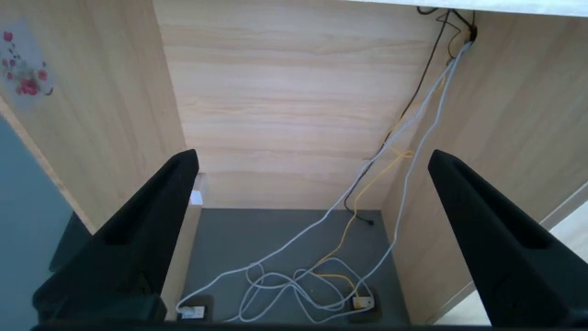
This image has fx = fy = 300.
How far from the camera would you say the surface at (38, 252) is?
41.4 in.
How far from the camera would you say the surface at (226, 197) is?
45.8 in.
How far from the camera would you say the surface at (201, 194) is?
40.7 in.
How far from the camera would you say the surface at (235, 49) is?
30.0 in.
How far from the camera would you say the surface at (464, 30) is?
29.2 in.
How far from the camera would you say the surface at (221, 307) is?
38.9 in.
